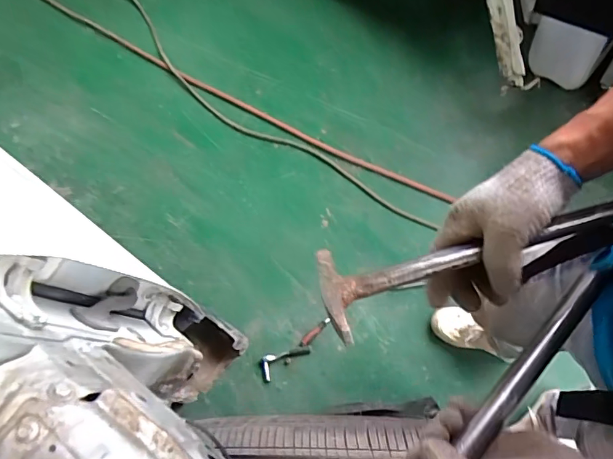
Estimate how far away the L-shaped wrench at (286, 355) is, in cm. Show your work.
Edges: (263, 380), (309, 347)
Physical span across the view ~ 16.0 cm
Apparent span = sqrt((309 - 263)**2 + (380 - 347)**2) = 57 px
Focal length ~ 470 px
Distance = focal length * physical span / apparent span = 470 * 16.0 / 57 = 131.9 cm
